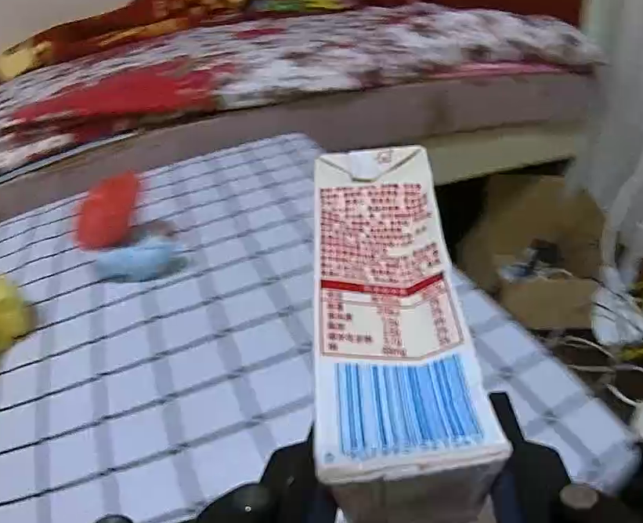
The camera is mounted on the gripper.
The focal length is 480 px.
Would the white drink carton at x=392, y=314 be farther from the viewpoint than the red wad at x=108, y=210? no
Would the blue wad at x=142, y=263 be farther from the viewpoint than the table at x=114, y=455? yes
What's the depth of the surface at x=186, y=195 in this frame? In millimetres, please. 490 millimetres
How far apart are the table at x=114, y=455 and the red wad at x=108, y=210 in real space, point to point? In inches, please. 7 inches
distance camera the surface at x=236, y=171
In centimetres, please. 52 centimetres
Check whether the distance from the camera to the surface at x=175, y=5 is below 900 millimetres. no
